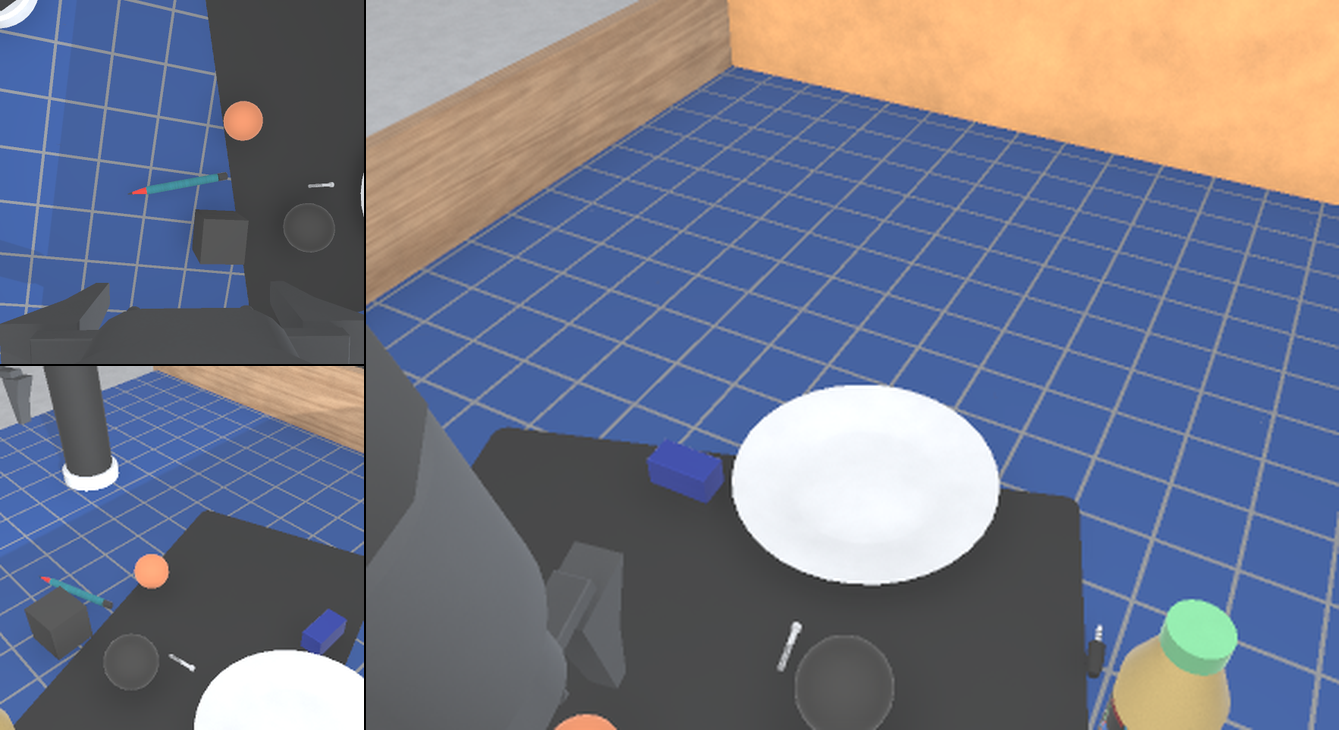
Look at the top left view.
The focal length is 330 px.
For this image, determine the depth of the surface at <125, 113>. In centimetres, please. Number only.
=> 36.9
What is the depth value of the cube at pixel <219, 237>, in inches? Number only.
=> 13.8
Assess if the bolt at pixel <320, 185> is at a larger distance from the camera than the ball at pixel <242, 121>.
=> yes
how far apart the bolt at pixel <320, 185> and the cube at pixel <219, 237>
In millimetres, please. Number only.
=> 153
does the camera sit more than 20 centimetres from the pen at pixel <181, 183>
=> yes
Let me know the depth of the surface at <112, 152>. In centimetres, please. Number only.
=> 37.2
